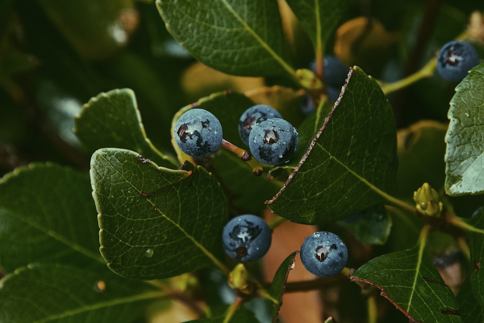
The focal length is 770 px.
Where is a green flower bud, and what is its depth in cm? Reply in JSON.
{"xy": [428, 201], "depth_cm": 16.0}
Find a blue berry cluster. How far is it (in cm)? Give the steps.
Location: (251, 132)
Edges: (174, 129), (297, 137)
Apparent size = √((297 − 174)² + (137 − 129)²) = 123 px
Actual size ≈ 2.4 cm
Depth = focal length × actual size / apparent size = 770 × 2.4 / 123 = 15.0 cm
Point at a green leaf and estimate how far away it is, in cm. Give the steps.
Location: (344, 159)
Edges: (305, 223), (383, 95)
Apparent size = √((383 − 305)² + (223 − 95)²) = 150 px
Actual size ≈ 3.0 cm
Depth = focal length × actual size / apparent size = 770 × 3.0 / 150 = 15.4 cm
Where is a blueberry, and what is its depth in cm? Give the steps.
Location: (246, 237)
Edges: (222, 243), (270, 232)
Apparent size = √((270 − 222)² + (243 − 232)²) = 49 px
Actual size ≈ 1.1 cm
Depth = focal length × actual size / apparent size = 770 × 1.1 / 49 = 17.3 cm
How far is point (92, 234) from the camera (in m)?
0.19
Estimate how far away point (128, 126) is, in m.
0.17
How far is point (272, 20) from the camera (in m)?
0.18
